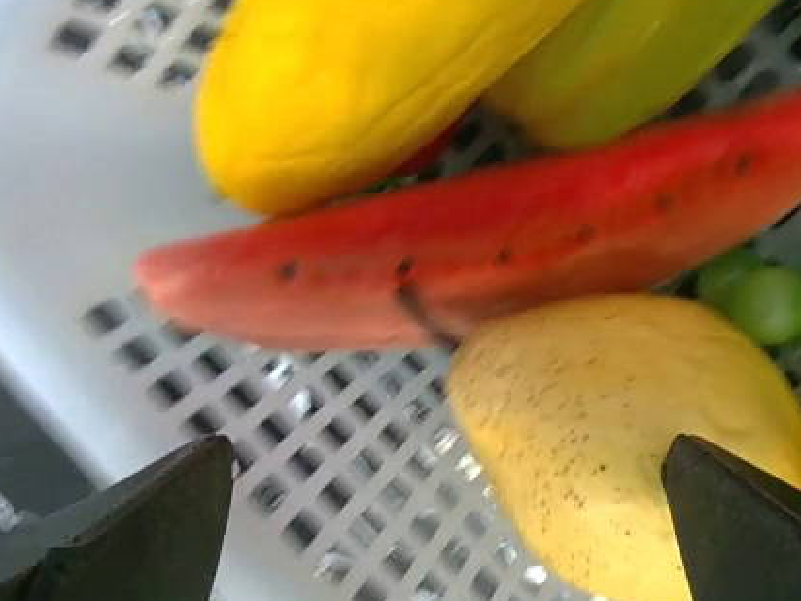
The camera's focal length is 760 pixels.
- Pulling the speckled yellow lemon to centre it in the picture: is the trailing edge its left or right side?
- Right.
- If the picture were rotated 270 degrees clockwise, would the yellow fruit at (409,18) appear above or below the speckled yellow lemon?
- Below.
